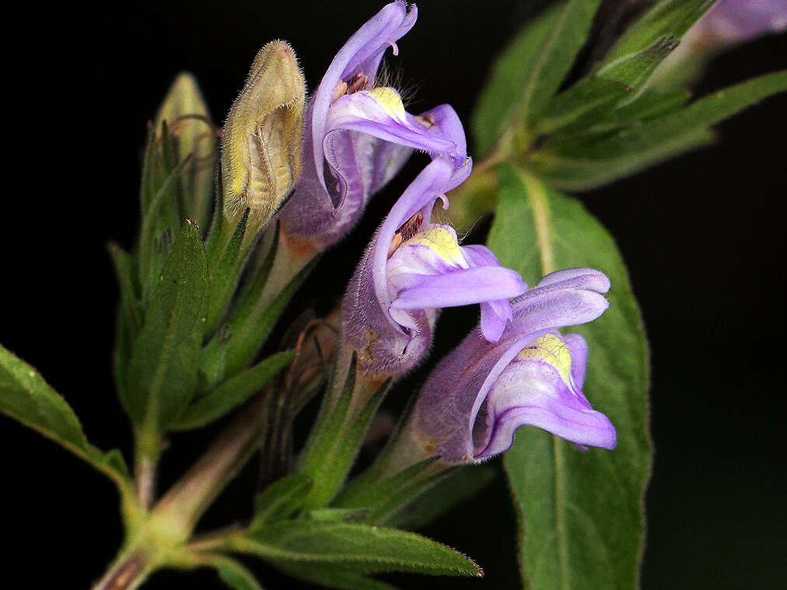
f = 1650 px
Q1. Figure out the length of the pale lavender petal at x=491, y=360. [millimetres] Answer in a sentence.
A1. The real-world length of the pale lavender petal at x=491, y=360 comes to approximately 12 millimetres.

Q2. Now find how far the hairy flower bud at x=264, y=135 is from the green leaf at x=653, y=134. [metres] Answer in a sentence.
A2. The green leaf at x=653, y=134 and the hairy flower bud at x=264, y=135 are 0.025 metres apart.

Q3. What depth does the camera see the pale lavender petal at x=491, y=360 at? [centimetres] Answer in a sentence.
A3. Measured from the camera, the pale lavender petal at x=491, y=360 is 8.0 centimetres away.

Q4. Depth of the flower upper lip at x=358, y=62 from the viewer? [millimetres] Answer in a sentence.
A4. The z-distance from the camera to the flower upper lip at x=358, y=62 is 81 millimetres.

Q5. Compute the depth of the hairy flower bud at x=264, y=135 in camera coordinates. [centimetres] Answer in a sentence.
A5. The distance from the camera to the hairy flower bud at x=264, y=135 is 8.1 centimetres.

